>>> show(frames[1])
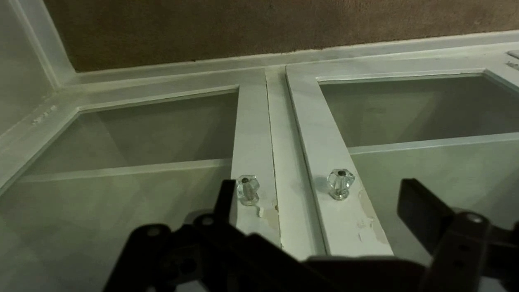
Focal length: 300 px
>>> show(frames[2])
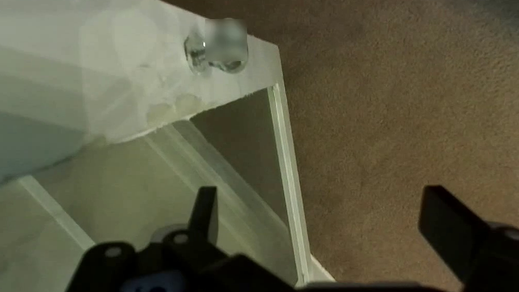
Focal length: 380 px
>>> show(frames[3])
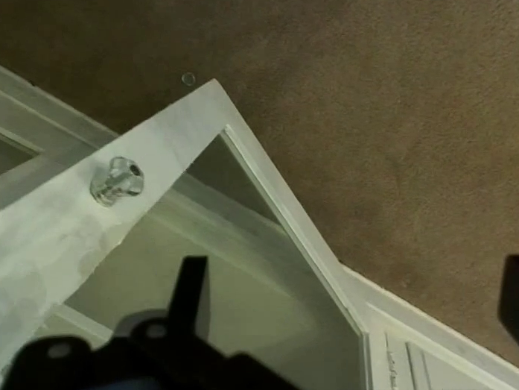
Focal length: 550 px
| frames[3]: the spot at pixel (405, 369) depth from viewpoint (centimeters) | 81 |
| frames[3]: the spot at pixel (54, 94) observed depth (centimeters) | 92 |
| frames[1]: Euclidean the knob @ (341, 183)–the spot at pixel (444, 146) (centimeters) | 27 |
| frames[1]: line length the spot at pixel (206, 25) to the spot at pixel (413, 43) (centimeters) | 52 |
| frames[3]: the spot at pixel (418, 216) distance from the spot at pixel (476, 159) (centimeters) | 13 |
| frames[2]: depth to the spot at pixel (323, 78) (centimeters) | 73 |
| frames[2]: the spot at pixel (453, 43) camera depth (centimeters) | 68 |
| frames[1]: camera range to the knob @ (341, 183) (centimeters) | 34 |
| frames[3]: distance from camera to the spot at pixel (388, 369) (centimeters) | 79 |
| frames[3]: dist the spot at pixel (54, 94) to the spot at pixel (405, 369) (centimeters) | 72 |
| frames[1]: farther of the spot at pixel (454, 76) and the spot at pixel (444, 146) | spot at pixel (454, 76) |
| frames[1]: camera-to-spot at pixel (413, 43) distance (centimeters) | 76 |
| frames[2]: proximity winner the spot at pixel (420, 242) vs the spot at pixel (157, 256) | spot at pixel (157, 256) |
